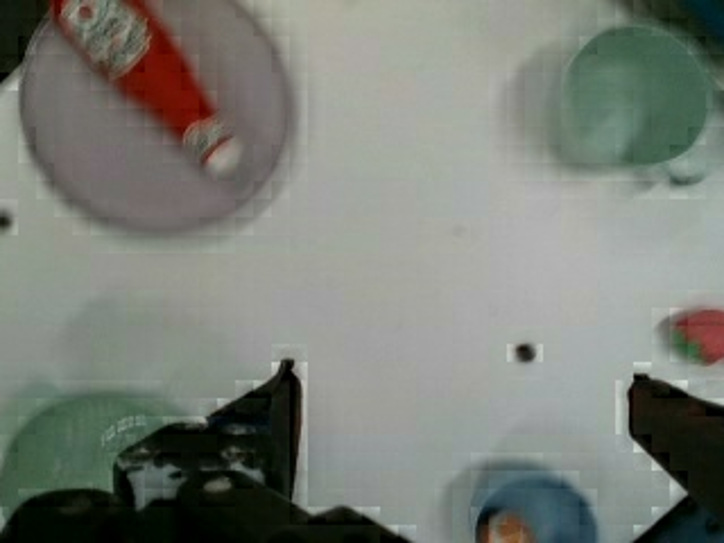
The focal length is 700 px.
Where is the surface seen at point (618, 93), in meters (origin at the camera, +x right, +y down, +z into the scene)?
(0.231, -0.160, 0.642)

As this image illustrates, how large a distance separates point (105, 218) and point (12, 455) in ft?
0.738

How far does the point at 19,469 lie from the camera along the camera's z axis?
1.980ft

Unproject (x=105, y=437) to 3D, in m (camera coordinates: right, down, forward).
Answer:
(-0.227, 0.147, 0.610)

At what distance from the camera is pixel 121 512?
93mm

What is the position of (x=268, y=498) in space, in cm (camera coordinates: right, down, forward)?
(-1.3, 3.2, 9.7)

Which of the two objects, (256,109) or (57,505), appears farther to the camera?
(256,109)

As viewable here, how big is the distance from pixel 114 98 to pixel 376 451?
0.393 meters

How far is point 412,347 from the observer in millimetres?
649

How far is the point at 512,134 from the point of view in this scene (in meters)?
0.648

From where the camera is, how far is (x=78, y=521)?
0.292 feet

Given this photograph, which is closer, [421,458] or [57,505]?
[57,505]

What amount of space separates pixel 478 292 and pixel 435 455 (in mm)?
156

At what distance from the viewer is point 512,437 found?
2.157 feet

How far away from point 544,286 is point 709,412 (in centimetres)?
52.2

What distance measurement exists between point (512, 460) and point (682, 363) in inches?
7.16

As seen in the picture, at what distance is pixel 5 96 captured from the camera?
1.972 ft

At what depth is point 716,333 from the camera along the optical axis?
2.133ft

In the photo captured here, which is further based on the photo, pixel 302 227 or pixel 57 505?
pixel 302 227

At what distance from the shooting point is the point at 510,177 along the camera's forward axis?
0.651 m

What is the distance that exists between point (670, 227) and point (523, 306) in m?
0.155
